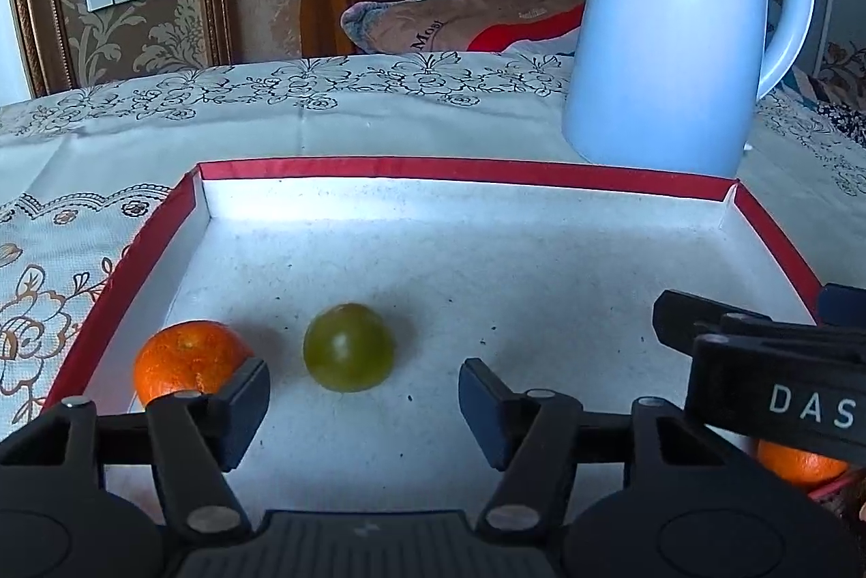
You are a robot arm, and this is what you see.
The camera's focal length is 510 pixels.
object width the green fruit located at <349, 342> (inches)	1.2
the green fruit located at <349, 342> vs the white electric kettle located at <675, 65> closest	green fruit
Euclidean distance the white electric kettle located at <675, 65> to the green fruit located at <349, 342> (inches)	10.5
